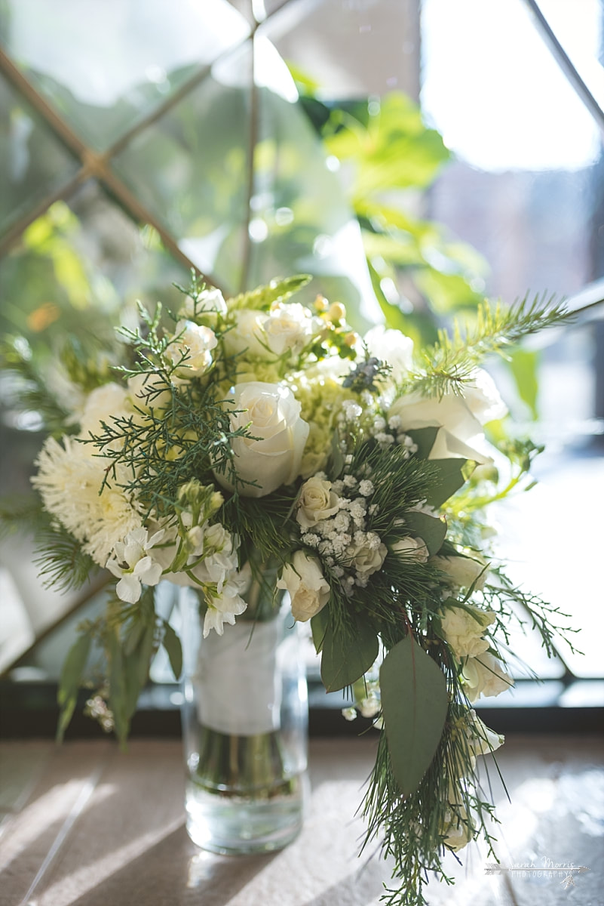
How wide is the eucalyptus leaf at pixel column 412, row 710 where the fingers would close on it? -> Just about 0.038 m.
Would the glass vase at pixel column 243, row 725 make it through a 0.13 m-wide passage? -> Yes
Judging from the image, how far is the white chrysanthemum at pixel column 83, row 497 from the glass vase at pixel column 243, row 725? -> ~0.221 m
